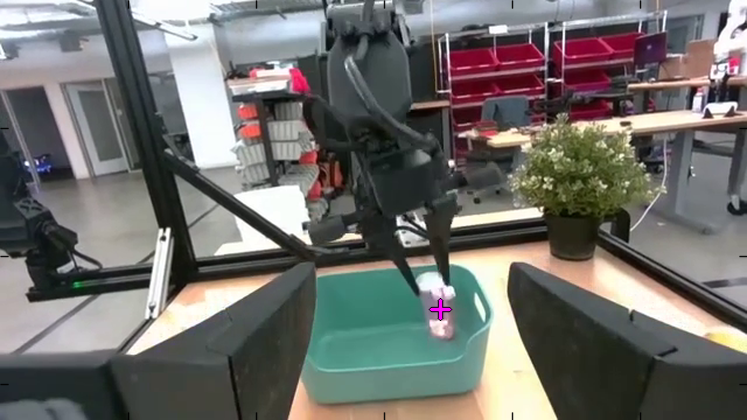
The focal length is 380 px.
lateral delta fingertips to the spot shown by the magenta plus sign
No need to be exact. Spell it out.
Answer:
six centimetres right
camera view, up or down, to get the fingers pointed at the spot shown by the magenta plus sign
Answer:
down
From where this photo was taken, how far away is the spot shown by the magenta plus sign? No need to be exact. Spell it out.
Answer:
forty-three centimetres
